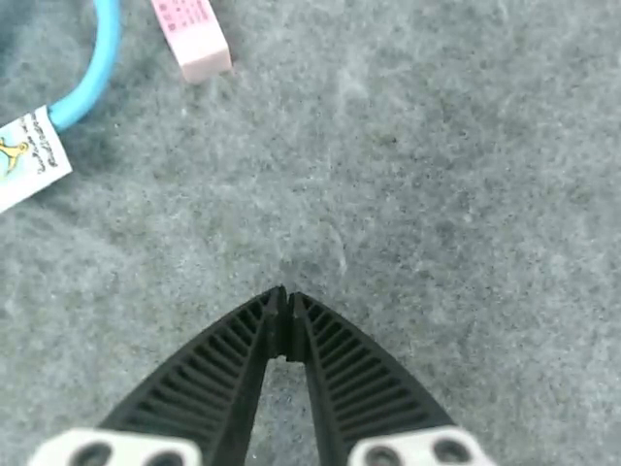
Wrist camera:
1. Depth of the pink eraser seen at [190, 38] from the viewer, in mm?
around 130 mm
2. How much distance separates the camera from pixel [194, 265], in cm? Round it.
around 14 cm
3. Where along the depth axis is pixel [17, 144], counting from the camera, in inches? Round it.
around 5 in
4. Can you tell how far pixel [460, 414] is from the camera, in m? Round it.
around 0.14 m
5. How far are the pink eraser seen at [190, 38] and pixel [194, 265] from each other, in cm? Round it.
around 7 cm
